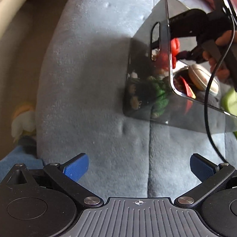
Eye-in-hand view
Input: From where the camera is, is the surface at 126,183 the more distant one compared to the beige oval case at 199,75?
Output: no
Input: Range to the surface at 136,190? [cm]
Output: approximately 26.7 cm
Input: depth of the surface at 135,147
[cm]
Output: approximately 28.4 cm
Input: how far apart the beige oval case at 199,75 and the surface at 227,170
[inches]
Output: approximately 12.2 in
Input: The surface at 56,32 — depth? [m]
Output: approximately 0.279 m
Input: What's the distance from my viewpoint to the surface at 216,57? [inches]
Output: approximately 7.6 in
